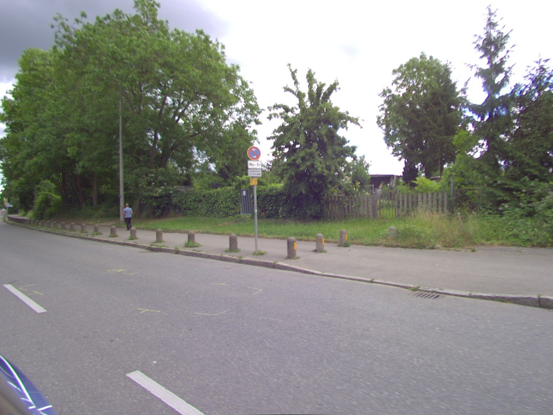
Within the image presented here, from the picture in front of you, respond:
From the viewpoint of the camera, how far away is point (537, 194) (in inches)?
486

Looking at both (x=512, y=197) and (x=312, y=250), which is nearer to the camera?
(x=312, y=250)

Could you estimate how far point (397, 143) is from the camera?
3333 cm

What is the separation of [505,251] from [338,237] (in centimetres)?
561

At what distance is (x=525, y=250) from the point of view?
9841 millimetres

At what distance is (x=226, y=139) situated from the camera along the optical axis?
25.3 meters

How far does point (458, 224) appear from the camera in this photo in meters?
11.0

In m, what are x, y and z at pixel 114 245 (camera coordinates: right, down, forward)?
(-7.33, 1.65, 15.95)

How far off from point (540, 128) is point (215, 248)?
13.2 m

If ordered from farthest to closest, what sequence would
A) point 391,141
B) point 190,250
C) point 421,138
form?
point 391,141 > point 421,138 > point 190,250

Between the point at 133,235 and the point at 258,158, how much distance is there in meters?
13.2

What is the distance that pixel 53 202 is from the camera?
45.6 metres

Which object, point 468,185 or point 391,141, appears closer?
point 468,185

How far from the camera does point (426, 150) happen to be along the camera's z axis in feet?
96.3

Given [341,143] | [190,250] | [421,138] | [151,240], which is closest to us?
[190,250]

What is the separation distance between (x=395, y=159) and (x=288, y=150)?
20803 mm

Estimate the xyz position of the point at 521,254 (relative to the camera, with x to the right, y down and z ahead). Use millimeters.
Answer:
(6557, 1231, 8982)

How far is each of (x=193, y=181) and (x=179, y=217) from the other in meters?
11.5

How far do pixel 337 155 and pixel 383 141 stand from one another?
20734 mm

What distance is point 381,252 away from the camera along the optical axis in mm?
10236

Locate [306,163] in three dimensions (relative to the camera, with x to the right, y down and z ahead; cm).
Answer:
(151, -213, 1718)

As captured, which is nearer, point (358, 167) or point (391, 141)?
point (358, 167)

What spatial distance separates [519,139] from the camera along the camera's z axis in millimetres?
13939
